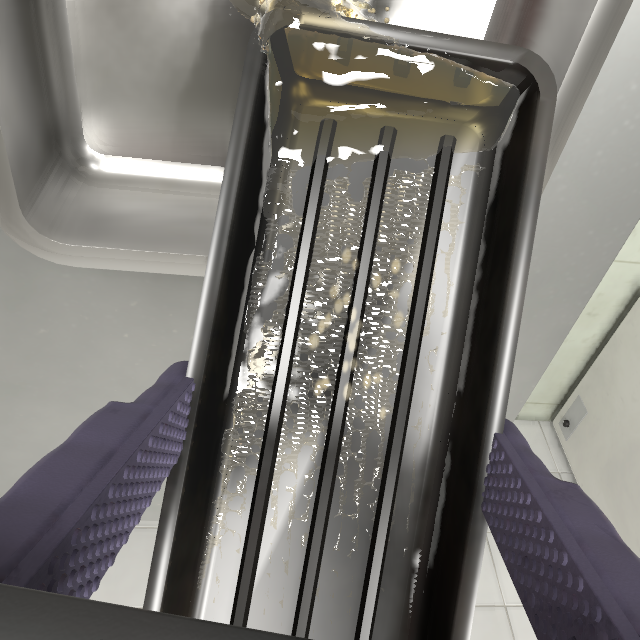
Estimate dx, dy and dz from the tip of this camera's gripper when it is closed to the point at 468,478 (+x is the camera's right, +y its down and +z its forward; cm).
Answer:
(4.2, 1.6, -1.4)

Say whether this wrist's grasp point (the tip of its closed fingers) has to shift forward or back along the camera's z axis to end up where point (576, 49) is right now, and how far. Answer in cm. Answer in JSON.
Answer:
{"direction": "forward", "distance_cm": 4.0}

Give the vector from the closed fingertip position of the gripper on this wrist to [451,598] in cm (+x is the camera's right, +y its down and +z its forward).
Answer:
(3.5, 5.3, -1.7)

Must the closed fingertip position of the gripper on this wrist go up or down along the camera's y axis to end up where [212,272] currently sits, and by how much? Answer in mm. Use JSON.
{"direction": "up", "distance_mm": 50}

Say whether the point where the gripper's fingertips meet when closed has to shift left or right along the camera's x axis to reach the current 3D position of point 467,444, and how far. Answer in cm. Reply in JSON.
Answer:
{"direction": "right", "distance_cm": 4.3}

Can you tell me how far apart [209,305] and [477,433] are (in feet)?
0.31

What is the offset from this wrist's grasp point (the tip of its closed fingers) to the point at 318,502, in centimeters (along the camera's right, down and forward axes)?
(-0.7, 2.9, 0.3)

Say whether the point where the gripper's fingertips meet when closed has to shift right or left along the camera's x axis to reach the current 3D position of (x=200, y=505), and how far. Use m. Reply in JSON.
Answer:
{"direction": "left", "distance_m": 0.047}

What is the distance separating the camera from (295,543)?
211 millimetres

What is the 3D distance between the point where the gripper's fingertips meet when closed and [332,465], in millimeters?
17

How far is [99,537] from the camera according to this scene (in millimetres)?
120

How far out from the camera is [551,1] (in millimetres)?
262

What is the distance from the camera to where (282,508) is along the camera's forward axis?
21.2 cm

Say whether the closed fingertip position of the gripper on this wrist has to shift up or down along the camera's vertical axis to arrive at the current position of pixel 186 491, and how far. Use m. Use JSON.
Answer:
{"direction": "down", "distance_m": 0.019}

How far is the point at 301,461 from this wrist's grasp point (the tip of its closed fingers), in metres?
0.02

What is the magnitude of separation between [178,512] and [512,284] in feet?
0.42

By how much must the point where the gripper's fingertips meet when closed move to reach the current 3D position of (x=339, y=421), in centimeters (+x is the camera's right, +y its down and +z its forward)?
(0.1, 0.1, 0.5)

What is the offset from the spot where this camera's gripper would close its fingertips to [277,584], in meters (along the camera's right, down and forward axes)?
(-0.021, 0.059, 0.006)

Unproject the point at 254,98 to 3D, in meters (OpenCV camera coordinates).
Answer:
(-0.021, -0.071, 0.192)

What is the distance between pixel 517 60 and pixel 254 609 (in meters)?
0.21
